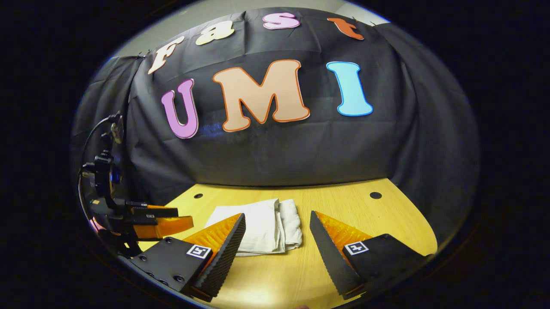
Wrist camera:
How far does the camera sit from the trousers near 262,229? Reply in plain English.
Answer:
The camera sees the trousers near 262,229 at a depth of 14.1 inches.
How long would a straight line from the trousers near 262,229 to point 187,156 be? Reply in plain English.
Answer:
The actual distance between the trousers near 262,229 and point 187,156 is close to 22.9 inches.
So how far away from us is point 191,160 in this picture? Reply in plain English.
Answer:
Seen from the camera, point 191,160 lies at a depth of 25.9 inches.
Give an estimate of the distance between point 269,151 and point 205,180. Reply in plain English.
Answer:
Between point 269,151 and point 205,180, the distance is 17.3 inches.
